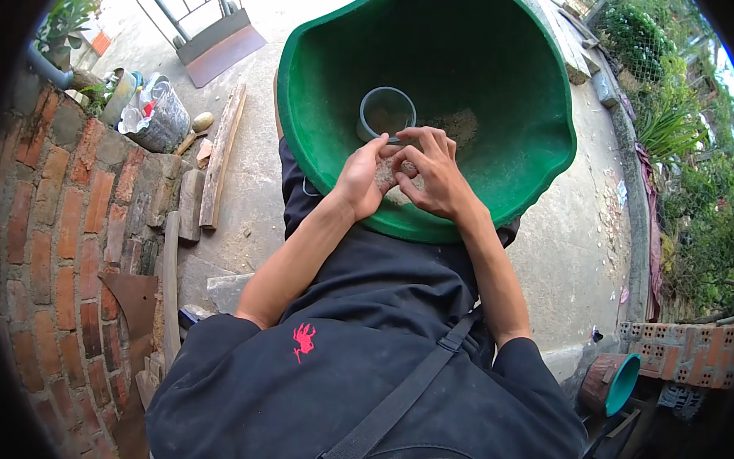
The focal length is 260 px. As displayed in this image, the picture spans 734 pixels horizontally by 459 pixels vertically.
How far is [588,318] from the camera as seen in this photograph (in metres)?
0.868

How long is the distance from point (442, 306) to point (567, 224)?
1.068 metres

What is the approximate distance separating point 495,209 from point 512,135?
0.171 metres

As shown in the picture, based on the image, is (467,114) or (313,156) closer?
(313,156)

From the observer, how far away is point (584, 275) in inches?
35.89

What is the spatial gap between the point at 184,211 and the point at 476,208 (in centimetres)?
94.9

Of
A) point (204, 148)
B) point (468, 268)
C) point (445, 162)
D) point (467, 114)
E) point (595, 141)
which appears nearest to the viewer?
point (445, 162)

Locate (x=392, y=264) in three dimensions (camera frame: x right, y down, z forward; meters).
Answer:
(0.034, 0.047, 0.337)

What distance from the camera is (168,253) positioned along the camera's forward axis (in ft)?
2.368

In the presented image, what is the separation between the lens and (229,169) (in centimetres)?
89.6

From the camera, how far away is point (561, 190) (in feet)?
3.195

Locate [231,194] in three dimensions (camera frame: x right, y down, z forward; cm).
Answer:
(-52.7, -13.6, 88.5)

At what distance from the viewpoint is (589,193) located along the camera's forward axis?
0.985 meters

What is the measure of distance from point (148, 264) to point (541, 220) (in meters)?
1.665

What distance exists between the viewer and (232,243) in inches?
33.76

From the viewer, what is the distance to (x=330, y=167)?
0.384 metres

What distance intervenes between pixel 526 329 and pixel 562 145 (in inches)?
12.50

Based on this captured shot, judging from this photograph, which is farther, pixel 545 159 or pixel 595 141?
pixel 595 141

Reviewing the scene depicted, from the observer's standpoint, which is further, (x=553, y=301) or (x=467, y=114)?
(x=553, y=301)

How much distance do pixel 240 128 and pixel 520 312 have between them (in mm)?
1122

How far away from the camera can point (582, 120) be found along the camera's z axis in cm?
107.5

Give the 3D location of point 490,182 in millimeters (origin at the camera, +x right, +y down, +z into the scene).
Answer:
(230, -88, 433)

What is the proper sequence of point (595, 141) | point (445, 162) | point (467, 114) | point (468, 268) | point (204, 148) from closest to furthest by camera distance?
point (445, 162) → point (468, 268) → point (467, 114) → point (204, 148) → point (595, 141)
